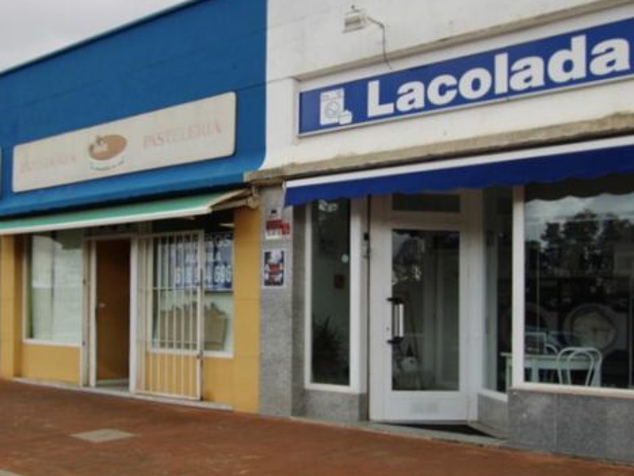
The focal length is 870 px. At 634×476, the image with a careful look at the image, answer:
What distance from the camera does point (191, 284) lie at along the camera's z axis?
12128mm

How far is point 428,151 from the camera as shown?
8993mm

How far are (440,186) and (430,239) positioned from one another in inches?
62.6

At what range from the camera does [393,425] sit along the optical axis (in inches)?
391

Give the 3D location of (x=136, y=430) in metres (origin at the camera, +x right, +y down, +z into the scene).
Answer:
(-2.03, 2.16, 9.77)

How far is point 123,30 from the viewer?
1326cm

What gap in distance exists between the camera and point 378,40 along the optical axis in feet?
32.2

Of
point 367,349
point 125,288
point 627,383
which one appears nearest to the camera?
point 627,383

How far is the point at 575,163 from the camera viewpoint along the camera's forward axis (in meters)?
7.78

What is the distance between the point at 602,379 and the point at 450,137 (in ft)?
9.10

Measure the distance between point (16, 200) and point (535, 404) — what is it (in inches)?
410

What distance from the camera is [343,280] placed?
10.4m

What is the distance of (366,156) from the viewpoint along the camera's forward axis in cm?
962

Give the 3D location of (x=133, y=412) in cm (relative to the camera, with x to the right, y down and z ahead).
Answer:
(-236, 224, 1116)

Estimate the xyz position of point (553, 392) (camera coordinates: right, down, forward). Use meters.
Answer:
(2.18, 1.42, 8.25)

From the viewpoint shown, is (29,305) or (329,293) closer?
(329,293)

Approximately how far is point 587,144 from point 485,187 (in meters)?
1.55

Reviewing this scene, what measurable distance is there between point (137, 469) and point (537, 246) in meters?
4.34

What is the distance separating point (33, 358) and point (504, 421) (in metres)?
9.05

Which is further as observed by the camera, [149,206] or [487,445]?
[149,206]

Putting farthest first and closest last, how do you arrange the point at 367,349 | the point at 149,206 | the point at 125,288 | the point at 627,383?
1. the point at 125,288
2. the point at 149,206
3. the point at 367,349
4. the point at 627,383

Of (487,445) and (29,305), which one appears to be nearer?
(487,445)

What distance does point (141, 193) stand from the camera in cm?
1235
